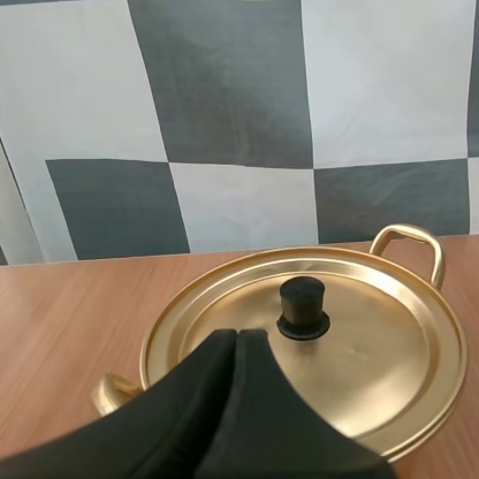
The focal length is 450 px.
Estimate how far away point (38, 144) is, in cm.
49.9
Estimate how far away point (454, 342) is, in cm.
22.6
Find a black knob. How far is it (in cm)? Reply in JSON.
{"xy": [304, 320], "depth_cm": 23.2}
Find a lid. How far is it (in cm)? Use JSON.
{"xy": [373, 350], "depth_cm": 23.1}
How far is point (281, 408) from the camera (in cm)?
7.4
